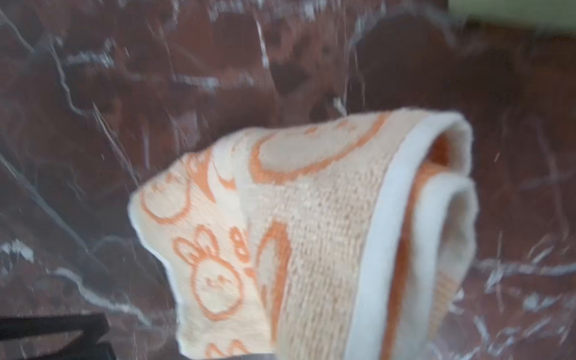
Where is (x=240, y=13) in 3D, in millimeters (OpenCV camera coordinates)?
(-32, -111, 245)

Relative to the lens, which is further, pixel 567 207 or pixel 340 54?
pixel 340 54

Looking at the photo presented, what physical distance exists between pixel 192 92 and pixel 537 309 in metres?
0.27

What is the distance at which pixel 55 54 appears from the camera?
329mm

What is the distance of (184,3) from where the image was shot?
0.873 feet

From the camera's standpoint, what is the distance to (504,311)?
0.17 m

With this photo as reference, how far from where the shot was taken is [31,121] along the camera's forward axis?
1.137 ft

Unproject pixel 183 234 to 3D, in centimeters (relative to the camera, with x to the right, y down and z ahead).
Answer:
(-6.2, 3.1, 21.4)

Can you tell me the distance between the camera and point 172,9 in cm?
27.1

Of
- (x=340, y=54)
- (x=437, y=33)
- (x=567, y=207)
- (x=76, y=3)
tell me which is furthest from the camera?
(x=76, y=3)

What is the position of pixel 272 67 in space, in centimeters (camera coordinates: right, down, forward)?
(-0.9, -7.4, 23.6)

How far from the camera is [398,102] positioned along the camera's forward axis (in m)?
0.20

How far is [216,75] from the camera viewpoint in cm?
25.6

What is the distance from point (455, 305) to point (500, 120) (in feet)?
0.35

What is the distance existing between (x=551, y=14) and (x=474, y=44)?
0.128ft

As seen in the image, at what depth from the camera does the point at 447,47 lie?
0.18m

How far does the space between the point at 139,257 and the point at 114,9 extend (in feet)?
0.63

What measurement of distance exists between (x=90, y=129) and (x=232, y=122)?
0.14 m

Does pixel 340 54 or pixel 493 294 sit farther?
pixel 340 54

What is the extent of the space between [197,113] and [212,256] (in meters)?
0.11

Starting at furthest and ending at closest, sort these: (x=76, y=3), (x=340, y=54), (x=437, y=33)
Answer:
(x=76, y=3), (x=340, y=54), (x=437, y=33)

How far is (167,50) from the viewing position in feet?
0.90

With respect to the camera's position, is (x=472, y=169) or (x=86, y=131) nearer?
(x=472, y=169)
